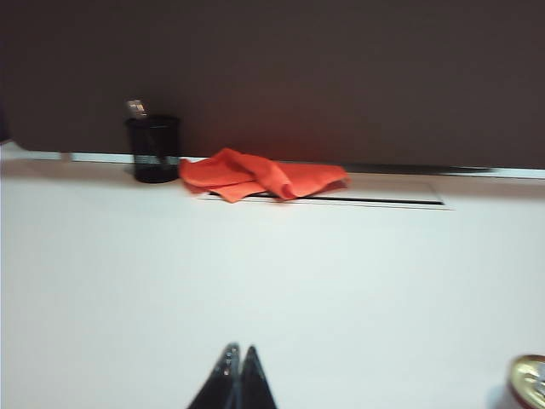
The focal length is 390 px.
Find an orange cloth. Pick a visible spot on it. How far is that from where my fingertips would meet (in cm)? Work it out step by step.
Where the fingertips would meet: pixel (241, 360), depth ≈ 9.5 cm
Orange cloth: pixel (259, 177), depth ≈ 67.4 cm
Ahead = object depth - fingertip depth = 67.4 - 9.5 = 57.9 cm
Right of the fingertips ≈ -2.7 cm
Down from the fingertips ≈ -8.7 cm
Straight-line distance = sqrt(ahead^2 + right^2 + down^2) = sqrt(57.9^2 + (-2.7)^2 + (-8.7)^2) = 58.6 cm
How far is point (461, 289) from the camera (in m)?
0.417
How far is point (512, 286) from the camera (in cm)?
42.1
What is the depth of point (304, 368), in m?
0.317
